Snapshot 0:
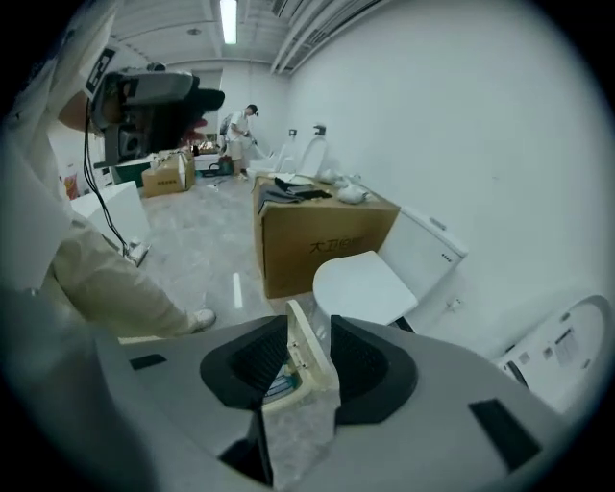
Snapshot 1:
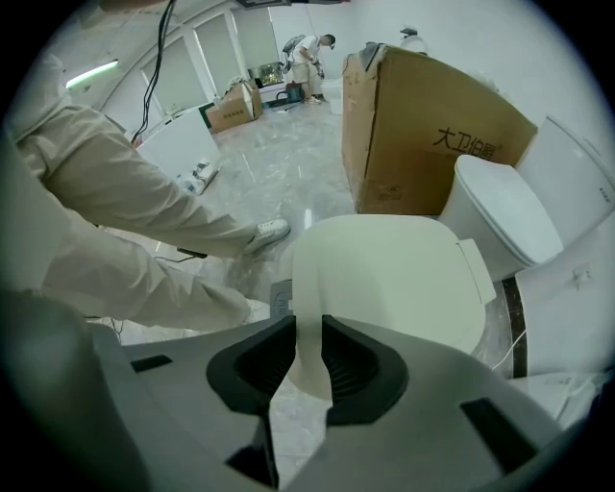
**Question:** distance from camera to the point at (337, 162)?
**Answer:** 91.2 cm

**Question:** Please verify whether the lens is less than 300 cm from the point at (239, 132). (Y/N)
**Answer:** Y

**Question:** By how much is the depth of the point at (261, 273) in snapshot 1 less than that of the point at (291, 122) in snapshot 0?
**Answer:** 182.8 cm

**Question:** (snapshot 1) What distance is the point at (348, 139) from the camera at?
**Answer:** 63.3 cm

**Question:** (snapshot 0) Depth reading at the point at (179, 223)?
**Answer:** 129.0 cm

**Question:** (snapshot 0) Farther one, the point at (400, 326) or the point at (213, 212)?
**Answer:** the point at (213, 212)

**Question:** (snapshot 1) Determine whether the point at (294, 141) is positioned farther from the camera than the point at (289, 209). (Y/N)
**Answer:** Y

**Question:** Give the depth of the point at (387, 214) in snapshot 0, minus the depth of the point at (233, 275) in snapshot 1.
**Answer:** 17.5 cm

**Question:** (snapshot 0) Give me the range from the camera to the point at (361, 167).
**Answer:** 106.6 cm

